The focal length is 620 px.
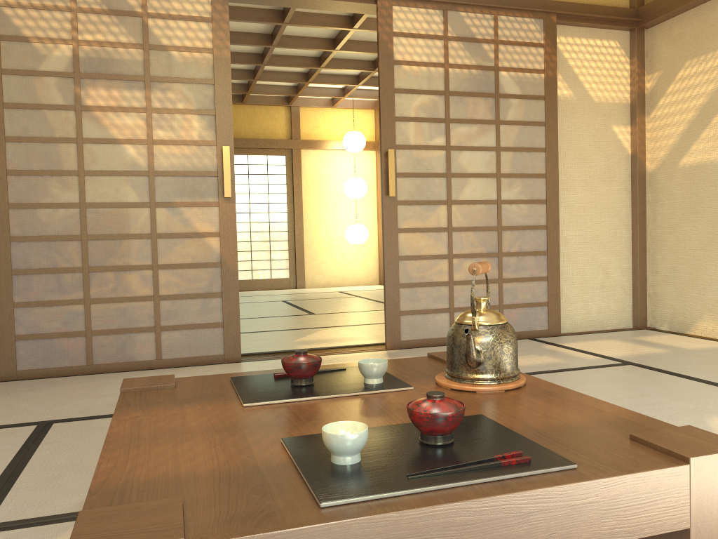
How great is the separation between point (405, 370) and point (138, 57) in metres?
2.75

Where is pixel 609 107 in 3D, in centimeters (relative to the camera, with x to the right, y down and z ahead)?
(186, -120, 462)

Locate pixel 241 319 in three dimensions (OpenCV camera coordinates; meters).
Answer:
(-1.12, 0.48, 5.91)

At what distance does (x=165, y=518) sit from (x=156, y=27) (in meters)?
3.40

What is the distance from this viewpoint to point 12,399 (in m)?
2.93

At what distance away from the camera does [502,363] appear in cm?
145

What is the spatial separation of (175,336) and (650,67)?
12.7ft

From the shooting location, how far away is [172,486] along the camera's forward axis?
91 cm

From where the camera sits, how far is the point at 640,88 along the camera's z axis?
15.1ft

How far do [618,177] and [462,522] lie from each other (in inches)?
172

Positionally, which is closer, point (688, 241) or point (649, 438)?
point (649, 438)

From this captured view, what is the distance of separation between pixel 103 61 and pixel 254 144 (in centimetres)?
619

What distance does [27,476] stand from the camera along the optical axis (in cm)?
192

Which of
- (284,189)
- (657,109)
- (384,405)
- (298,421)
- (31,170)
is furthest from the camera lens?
(284,189)

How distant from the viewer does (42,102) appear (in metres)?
3.42

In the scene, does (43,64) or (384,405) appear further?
(43,64)

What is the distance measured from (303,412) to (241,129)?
8871 mm

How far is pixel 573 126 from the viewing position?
454 centimetres

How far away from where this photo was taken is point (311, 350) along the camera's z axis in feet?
13.5

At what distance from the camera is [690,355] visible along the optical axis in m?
3.55

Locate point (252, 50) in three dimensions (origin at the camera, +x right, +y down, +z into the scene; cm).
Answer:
(-128, -262, 742)

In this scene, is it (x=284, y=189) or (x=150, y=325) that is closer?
(x=150, y=325)

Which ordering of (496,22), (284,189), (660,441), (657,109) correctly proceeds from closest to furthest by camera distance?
(660,441) < (496,22) < (657,109) < (284,189)
